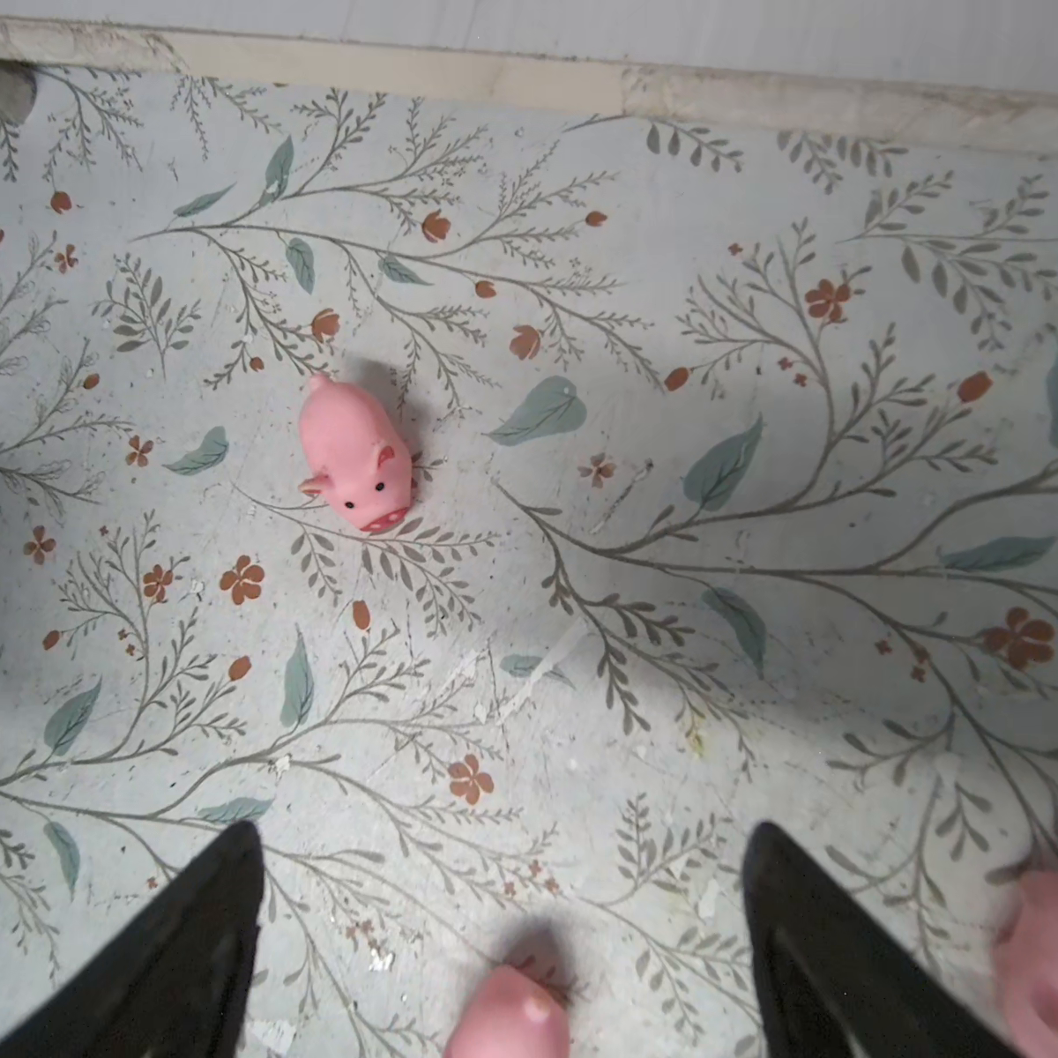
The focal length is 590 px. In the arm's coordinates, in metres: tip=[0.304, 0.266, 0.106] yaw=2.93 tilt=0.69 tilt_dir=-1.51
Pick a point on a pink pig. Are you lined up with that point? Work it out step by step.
Pink pig: at (505, 1011)
Going straight down, the gripper lands at: (562, 747)
Offset right in the picture ≈ -0.015 m
Offset up in the picture ≈ -0.060 m
Picture right, in the arm's axes = (cos(yaw), sin(yaw)) = (cos(2.93), sin(2.93)) = (-0.978, 0.210)
Picture up, in the arm's axes = (-sin(yaw), cos(yaw)) = (-0.210, -0.978)
Move = offset right × picture right + offset up × picture up = -0.015 × (-0.978, 0.210) + (-0.060) × (-0.210, -0.978) = (0.027, 0.056) m
New position = tip + move = (0.304, 0.266) + (0.027, 0.056) = (0.331, 0.322) m
Length of the move = √(0.027² + 0.056²) = 0.062 m
Lined up (within 0.02 m)? 0.062 ≥ 0.02, so no
